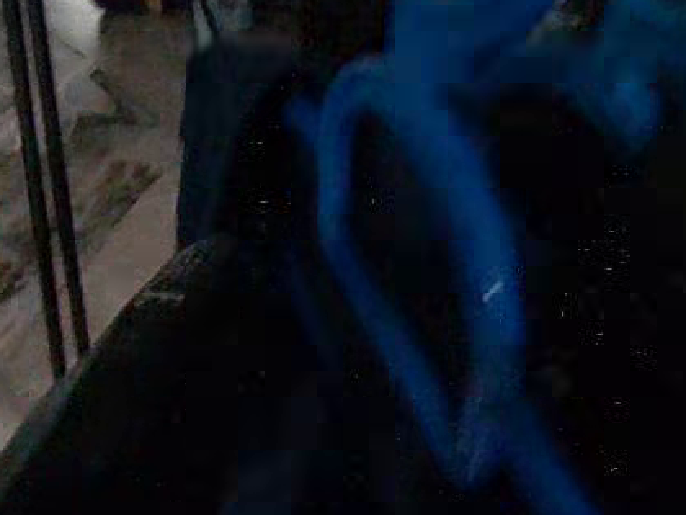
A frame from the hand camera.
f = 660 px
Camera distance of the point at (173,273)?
The camera is 8.6 cm from the point at (173,273).
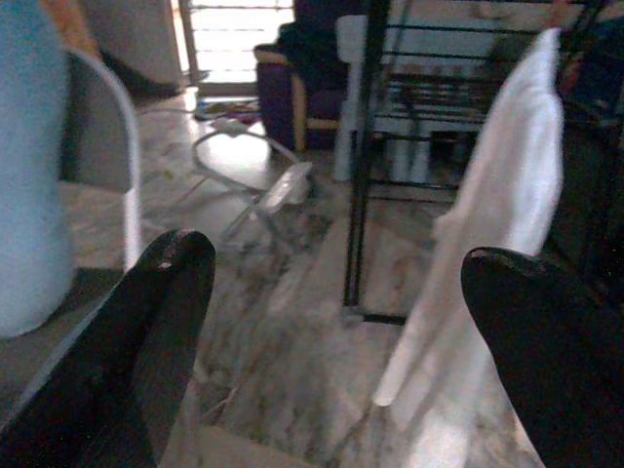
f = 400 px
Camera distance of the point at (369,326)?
The camera is 103.6 cm from the point at (369,326).
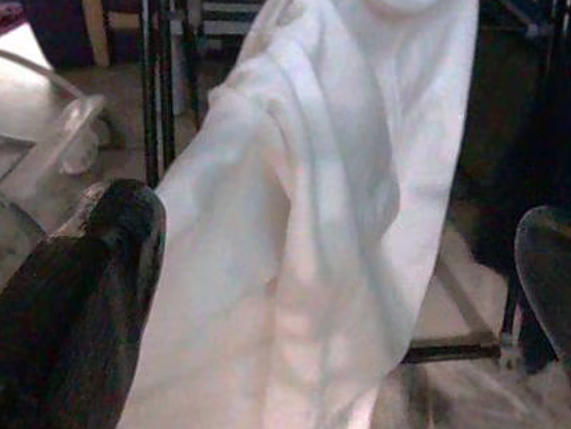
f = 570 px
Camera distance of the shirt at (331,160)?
The camera is 20.2 cm from the shirt at (331,160).
